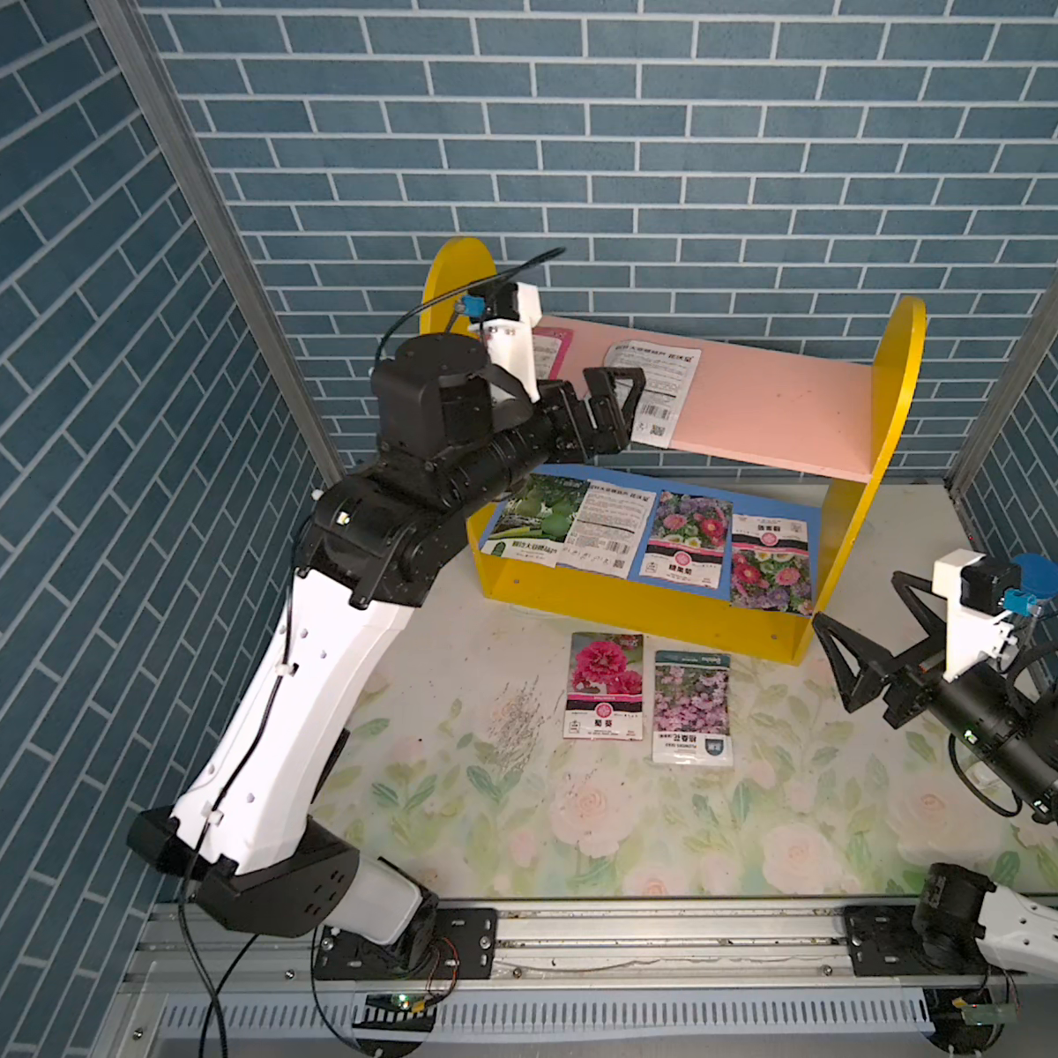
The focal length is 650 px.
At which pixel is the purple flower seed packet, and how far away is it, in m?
(691, 689), 0.953 m
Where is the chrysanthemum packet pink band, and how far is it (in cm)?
(688, 536), 96.3 cm
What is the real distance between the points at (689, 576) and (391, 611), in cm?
56.5
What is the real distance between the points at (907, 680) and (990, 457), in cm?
88.1
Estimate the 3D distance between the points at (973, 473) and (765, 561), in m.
0.569
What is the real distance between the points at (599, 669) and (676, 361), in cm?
46.6
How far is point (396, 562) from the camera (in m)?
0.395
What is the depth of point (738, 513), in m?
0.996
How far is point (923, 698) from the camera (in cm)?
49.8
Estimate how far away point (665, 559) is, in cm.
93.6
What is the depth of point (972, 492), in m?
1.250
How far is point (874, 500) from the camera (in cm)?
70.8
